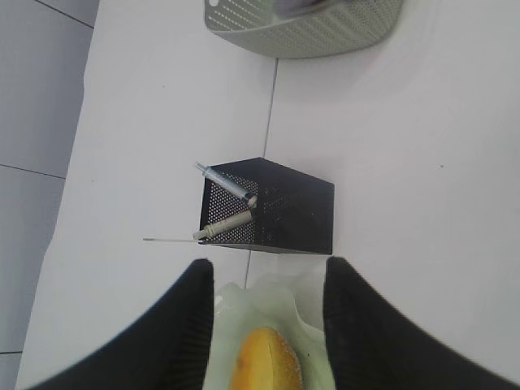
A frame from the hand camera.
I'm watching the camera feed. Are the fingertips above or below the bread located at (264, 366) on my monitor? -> In the photo, the fingertips are above the bread located at (264, 366).
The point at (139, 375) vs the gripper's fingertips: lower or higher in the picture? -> In the picture, the point at (139, 375) appears lower than the gripper's fingertips.
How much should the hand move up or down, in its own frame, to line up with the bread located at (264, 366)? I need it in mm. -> Move the gripper 195mm down.
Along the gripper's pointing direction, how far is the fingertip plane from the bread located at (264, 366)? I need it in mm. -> Around 160mm to go.
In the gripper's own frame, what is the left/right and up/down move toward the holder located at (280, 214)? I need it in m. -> Go 0.014m right and 0.072m down.
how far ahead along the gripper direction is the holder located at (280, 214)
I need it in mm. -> 198mm ahead.
